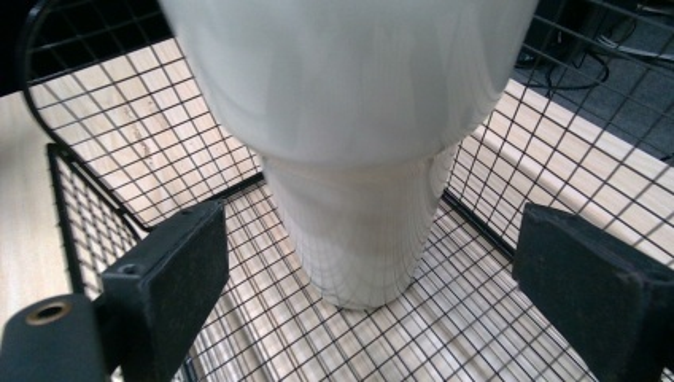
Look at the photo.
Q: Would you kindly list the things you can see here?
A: I can see a white tumbler-like object, a black wire mesh basket, a pale wood-grain table, dark gripper fingers and some cables in the background.
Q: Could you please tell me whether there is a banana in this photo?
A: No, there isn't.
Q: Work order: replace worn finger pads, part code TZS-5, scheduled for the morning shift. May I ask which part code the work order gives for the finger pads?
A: TZS-5
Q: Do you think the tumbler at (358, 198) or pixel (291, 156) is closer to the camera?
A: pixel (291, 156)
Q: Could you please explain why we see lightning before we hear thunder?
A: Light travels much faster than sound, so the flash reaches us first.
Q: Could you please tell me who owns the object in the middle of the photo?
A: I'm afraid I can't tell who owns it from a photo.
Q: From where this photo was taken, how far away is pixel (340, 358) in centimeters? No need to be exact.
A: about 20 centimeters
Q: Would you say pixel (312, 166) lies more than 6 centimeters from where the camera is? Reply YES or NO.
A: YES
